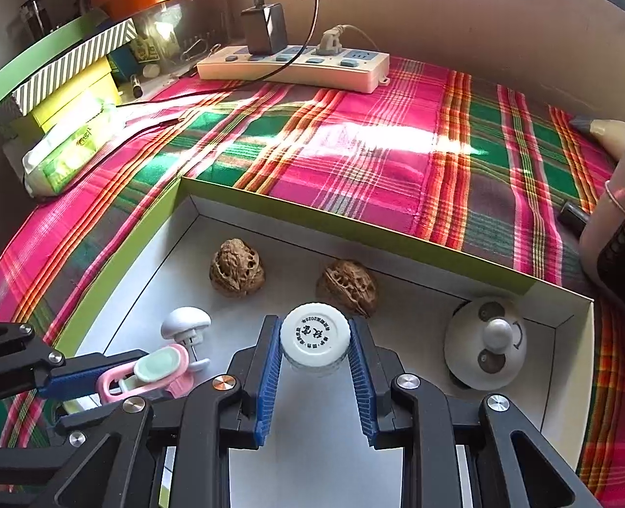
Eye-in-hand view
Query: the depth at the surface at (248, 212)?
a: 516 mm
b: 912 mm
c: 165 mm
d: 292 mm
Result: c
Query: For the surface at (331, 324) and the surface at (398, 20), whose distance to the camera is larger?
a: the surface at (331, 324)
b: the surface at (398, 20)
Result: b
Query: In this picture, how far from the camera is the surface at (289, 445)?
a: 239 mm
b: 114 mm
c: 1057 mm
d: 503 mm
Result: b
